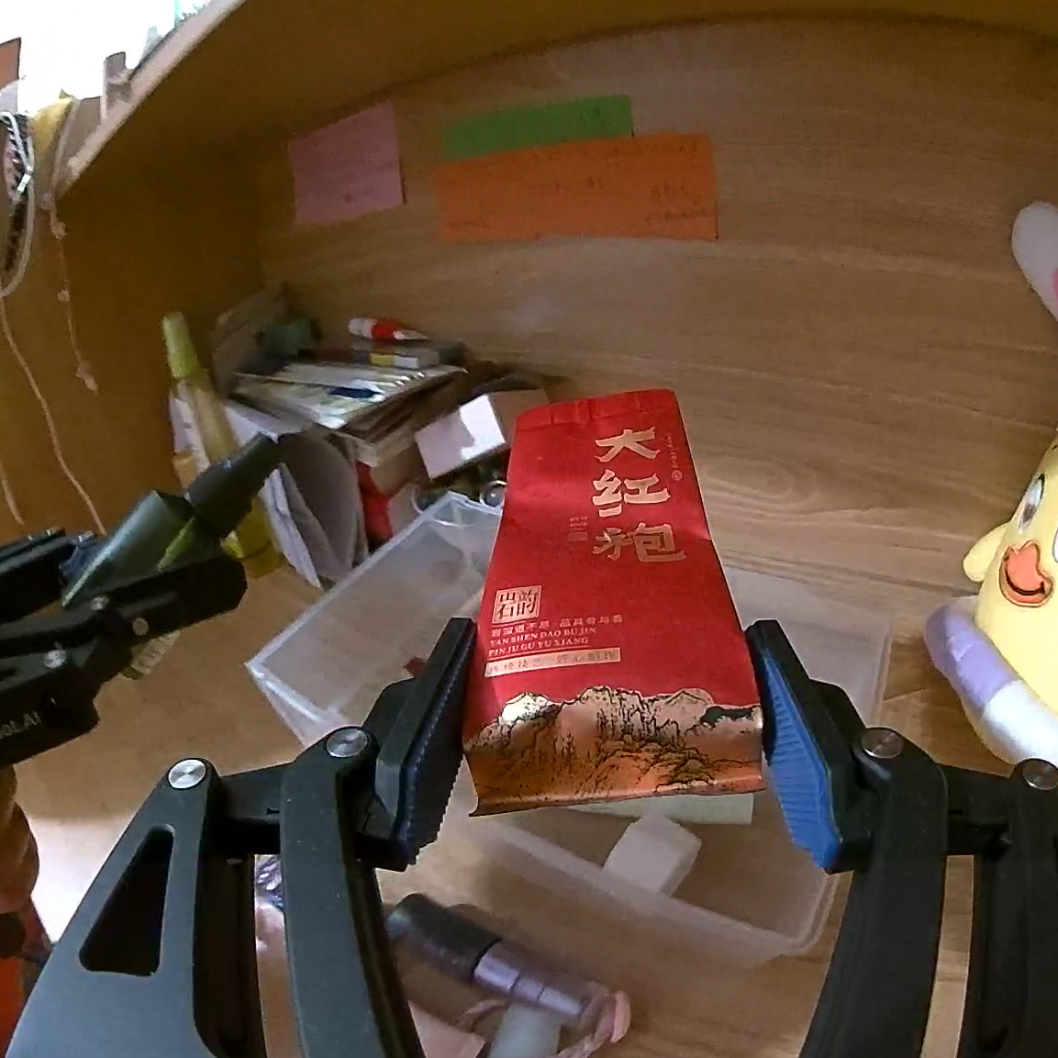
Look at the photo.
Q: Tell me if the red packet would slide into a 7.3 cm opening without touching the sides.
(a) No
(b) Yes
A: b
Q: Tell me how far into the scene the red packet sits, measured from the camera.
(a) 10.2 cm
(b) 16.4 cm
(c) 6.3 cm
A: a
